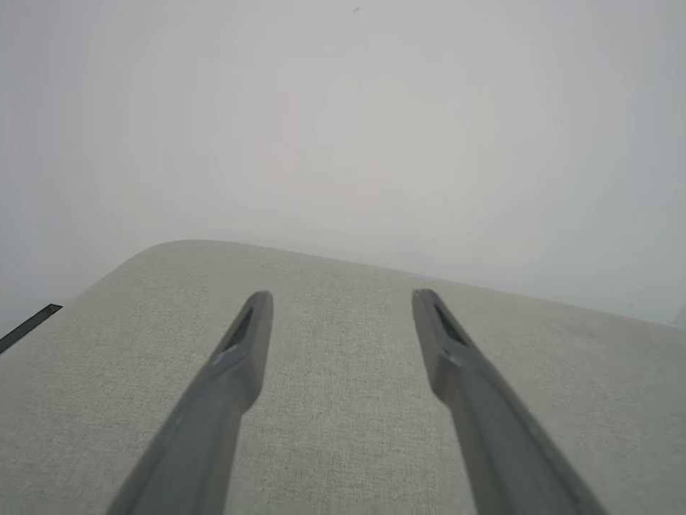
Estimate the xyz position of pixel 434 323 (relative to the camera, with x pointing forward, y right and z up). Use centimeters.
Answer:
(8.8, 2.3, -1.6)

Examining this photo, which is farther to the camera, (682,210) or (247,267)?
(682,210)

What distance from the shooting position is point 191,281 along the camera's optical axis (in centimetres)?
41.8

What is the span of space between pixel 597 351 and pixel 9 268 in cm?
108.6

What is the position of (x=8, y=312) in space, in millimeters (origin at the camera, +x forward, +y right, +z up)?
(781, -769, -128)

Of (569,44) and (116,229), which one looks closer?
(569,44)

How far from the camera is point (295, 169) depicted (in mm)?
633

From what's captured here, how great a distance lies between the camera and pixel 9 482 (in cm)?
20.1

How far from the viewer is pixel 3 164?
65.6 centimetres

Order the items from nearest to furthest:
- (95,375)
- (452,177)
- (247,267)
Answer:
(95,375)
(247,267)
(452,177)

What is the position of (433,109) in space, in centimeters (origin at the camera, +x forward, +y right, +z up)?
(57.3, 15.0, 24.7)

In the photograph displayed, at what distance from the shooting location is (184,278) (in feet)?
1.390

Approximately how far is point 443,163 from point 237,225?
0.404 m

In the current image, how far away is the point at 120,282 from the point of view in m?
0.403

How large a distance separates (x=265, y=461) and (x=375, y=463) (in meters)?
0.074

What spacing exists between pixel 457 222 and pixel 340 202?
0.226 m

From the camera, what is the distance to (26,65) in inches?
22.38

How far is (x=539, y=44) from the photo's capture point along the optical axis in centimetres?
52.2

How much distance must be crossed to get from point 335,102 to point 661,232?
674mm

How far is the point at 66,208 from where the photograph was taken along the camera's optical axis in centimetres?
69.4

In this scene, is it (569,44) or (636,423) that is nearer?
(636,423)

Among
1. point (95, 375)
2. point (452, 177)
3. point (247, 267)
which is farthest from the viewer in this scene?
point (452, 177)

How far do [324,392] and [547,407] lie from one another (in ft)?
0.640
